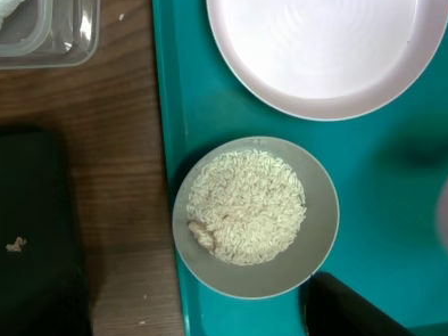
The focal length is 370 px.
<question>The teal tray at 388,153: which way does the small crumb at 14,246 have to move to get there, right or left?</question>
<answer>right</answer>
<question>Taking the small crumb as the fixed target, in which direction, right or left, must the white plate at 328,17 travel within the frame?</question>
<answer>left</answer>
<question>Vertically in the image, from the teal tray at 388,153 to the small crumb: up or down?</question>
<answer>down</answer>
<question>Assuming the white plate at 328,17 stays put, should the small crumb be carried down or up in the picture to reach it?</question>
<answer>up</answer>
